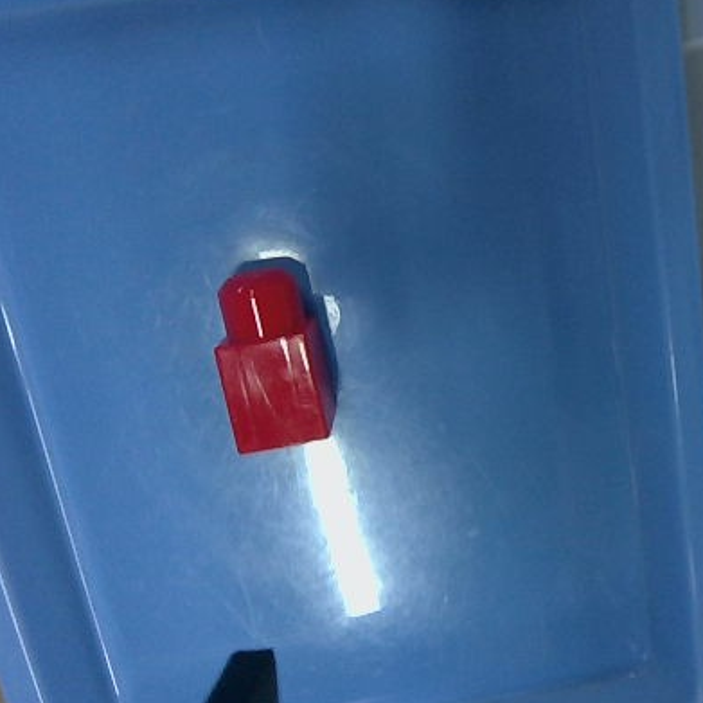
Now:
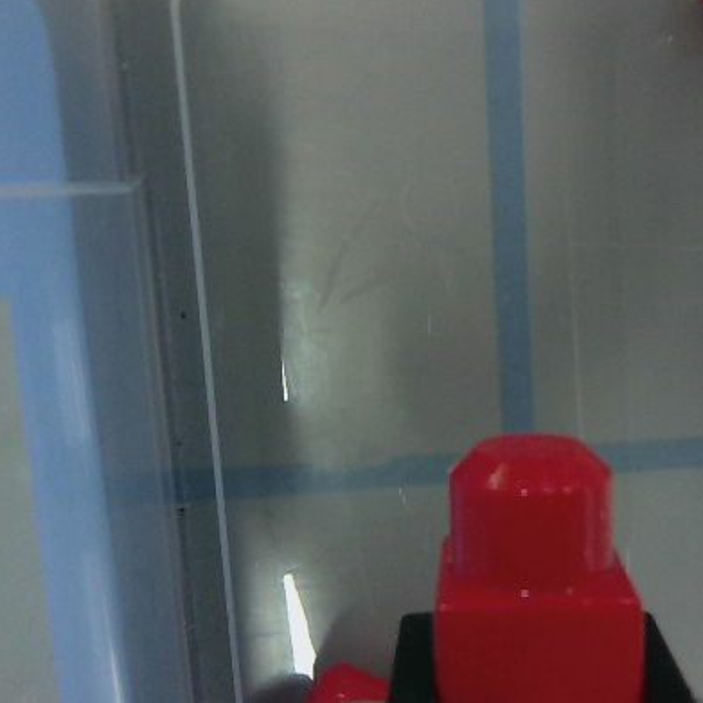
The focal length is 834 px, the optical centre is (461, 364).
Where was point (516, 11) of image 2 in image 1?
out of view
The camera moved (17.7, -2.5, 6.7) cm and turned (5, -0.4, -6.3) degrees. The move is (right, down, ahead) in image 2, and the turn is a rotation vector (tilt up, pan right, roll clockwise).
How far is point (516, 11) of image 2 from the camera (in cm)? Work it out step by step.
In image 1: out of view, so can't triangulate
Depth by eye ≈ 22.8 cm
